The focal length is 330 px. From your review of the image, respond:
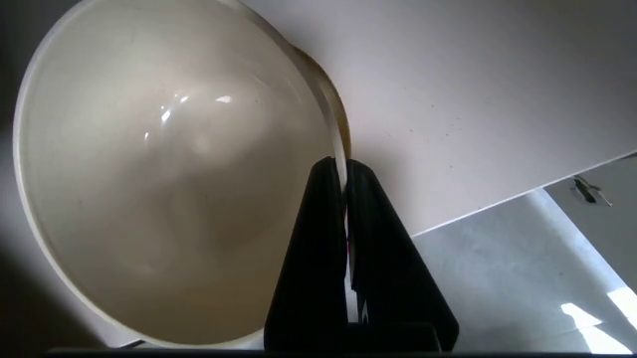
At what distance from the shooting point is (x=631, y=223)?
31.5 centimetres

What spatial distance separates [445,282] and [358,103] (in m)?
0.471

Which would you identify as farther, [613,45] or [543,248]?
[543,248]

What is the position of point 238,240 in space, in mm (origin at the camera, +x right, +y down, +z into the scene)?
(-41, 34, 173)

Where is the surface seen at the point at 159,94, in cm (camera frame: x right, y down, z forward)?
(-7.9, -4.1, 16.5)

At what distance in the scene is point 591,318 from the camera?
47.4 cm

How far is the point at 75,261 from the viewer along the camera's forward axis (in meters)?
0.137

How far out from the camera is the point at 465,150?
0.178 m

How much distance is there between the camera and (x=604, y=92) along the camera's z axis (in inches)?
6.21

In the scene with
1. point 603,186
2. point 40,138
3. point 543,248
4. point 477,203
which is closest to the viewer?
point 40,138

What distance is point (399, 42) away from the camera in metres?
0.195

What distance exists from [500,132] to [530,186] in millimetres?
32

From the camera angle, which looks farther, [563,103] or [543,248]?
[543,248]

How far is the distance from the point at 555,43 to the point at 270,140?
0.156m

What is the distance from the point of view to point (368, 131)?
0.195 meters

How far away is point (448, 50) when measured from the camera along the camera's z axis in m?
0.187

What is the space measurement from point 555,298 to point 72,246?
2.007 ft
